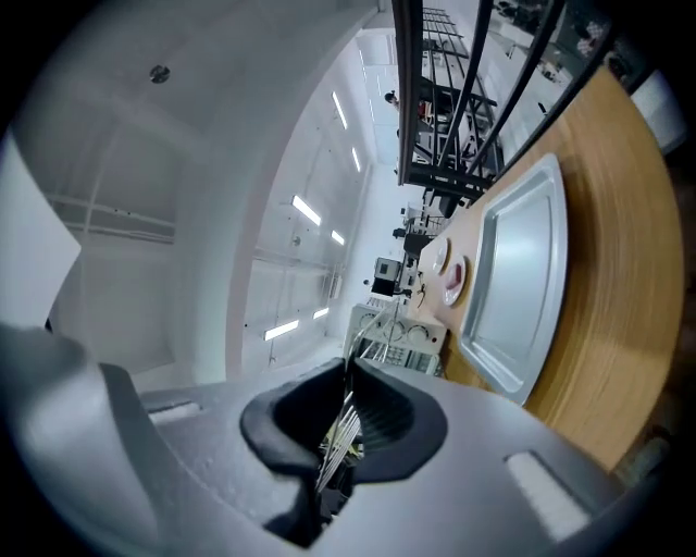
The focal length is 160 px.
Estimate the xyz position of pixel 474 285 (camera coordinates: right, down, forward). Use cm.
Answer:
(25.8, 1.4, 29.0)

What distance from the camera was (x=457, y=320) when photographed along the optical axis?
1.243ft

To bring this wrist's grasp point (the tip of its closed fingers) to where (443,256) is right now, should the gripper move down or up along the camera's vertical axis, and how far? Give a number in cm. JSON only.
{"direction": "up", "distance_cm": 13.9}

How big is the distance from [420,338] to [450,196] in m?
1.674

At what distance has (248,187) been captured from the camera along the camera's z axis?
3.799 feet

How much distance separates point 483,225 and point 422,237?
8.154 feet

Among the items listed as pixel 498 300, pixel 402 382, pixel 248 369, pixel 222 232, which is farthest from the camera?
pixel 248 369

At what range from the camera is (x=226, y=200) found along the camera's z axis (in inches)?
47.20

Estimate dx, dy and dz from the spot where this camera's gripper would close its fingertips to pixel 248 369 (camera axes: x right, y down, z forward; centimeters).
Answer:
(-212.3, 186.6, 278.5)

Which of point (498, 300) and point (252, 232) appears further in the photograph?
point (252, 232)

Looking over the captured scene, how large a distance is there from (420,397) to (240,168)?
1.830 meters

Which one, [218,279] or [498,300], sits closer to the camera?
[498,300]

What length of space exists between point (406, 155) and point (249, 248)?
1379mm

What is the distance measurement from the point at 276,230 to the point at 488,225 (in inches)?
139.02

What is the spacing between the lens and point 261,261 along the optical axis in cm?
299.2

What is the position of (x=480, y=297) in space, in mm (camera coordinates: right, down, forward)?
(266, 39, 282)

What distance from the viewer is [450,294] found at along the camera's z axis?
1.451 feet

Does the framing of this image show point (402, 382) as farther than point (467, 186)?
No

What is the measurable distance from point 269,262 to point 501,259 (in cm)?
353.8

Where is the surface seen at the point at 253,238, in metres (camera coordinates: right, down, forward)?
(-0.855, -0.357, 1.330)

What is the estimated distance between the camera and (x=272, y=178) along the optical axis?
133.1 cm

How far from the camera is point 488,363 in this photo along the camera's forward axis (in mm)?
202

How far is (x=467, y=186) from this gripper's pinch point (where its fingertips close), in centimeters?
134.0

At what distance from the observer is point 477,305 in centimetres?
28.4

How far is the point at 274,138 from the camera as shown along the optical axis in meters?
1.183

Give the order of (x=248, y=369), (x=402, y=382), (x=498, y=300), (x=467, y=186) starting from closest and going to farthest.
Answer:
1. (x=402, y=382)
2. (x=498, y=300)
3. (x=467, y=186)
4. (x=248, y=369)

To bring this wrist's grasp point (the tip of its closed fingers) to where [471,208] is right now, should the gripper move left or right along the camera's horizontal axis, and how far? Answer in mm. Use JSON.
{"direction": "right", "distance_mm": 372}
